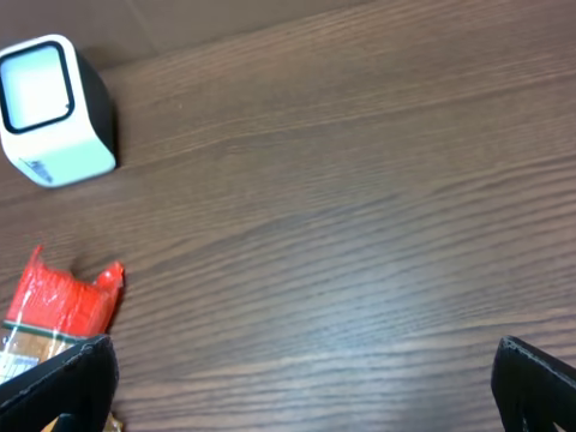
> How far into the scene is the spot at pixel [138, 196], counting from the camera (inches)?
Around 15.7 inches
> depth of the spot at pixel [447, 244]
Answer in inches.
Around 12.5 inches
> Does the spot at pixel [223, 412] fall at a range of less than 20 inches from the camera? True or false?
True
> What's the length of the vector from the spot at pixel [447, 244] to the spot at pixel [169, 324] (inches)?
Around 9.6 inches
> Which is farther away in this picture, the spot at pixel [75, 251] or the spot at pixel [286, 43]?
The spot at pixel [286, 43]
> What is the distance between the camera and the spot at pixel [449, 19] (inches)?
Around 16.6 inches
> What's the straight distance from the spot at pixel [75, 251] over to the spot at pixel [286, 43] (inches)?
Around 12.6 inches
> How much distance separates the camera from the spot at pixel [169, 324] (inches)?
Around 13.2 inches
